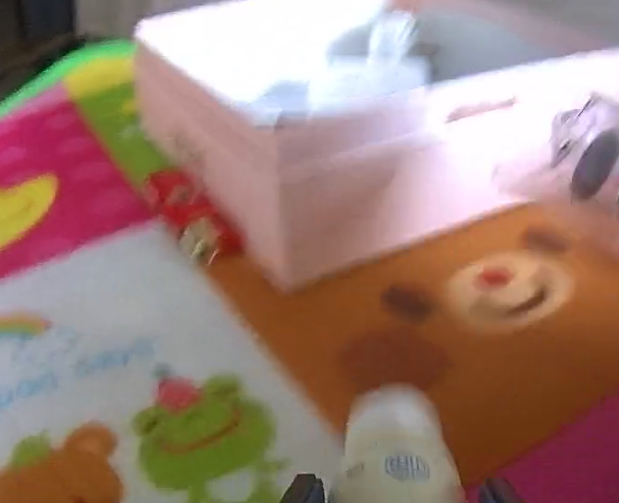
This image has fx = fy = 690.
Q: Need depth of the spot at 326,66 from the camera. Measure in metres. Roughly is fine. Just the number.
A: 0.42
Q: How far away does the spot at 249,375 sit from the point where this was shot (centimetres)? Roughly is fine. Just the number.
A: 24
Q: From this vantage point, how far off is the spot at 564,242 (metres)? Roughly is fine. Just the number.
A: 0.30
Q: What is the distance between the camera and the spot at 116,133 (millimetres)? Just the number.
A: 426
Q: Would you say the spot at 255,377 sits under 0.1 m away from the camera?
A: no
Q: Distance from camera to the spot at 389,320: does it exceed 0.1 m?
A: yes
